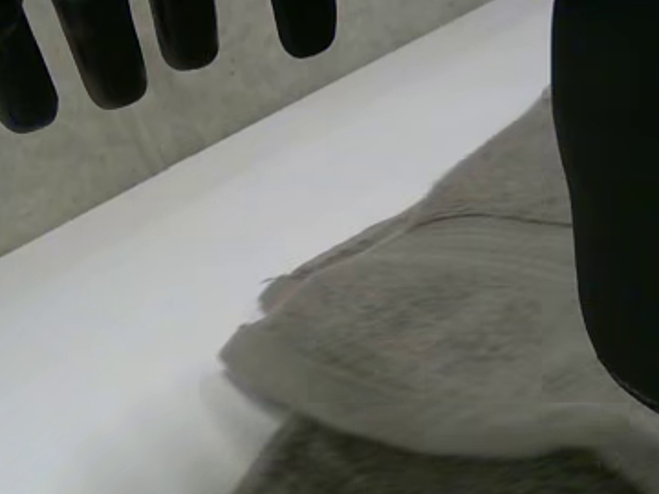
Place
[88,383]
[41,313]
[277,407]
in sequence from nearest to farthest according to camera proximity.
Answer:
1. [277,407]
2. [88,383]
3. [41,313]

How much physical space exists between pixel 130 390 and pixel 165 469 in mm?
70

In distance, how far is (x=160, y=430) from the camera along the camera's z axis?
0.915ft

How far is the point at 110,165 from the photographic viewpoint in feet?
2.280

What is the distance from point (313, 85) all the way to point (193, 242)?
369 millimetres

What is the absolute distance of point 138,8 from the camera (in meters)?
0.680

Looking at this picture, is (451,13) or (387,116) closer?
(387,116)

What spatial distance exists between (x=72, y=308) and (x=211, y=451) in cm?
22.6

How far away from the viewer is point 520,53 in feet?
1.938

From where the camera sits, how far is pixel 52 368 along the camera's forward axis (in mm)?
369

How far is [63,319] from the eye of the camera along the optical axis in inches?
17.06

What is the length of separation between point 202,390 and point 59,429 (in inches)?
2.71

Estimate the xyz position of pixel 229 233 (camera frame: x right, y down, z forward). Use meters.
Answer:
(-0.064, -0.009, 0.458)

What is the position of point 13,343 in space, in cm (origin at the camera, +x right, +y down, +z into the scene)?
(-19.1, 5.8, 42.7)

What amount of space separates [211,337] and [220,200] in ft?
0.716

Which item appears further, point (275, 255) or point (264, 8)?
point (264, 8)

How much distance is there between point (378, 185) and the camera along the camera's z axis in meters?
0.437

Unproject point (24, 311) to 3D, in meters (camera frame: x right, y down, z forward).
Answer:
(-0.204, 0.044, 0.474)

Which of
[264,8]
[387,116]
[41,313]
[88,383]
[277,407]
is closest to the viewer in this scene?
[277,407]

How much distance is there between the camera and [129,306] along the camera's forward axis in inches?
16.18

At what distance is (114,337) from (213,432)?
0.133 metres

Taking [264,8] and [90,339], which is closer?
[90,339]

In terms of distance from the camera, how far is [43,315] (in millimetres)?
452
